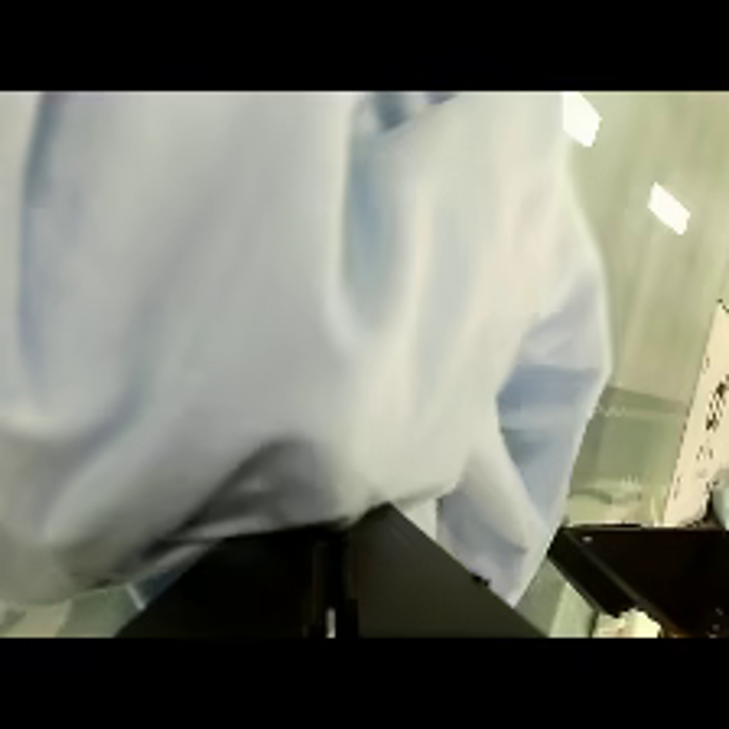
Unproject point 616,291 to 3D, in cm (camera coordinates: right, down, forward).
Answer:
(19.2, -6.0, 54.3)

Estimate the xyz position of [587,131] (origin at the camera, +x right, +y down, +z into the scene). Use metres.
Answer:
(0.138, -0.137, 0.436)

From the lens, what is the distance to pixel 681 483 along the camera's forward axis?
84.1cm

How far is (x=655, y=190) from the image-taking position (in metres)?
0.56

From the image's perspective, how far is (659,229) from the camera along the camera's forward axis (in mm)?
588

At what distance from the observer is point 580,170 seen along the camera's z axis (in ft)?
1.45

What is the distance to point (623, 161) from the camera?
19.33 inches

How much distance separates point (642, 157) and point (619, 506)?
0.974ft

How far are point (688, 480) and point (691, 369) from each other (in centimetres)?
15.2

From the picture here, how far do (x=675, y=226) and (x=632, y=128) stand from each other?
0.16 meters

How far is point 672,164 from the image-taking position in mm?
577

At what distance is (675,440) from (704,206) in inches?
9.20

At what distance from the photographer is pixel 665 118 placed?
0.54 metres

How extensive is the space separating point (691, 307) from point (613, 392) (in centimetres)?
19.6

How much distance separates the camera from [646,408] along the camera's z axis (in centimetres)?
67.2

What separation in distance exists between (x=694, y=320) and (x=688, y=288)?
59 millimetres

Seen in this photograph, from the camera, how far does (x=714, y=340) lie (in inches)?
31.99

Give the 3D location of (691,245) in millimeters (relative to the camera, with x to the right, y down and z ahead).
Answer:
(304, -114, 676)
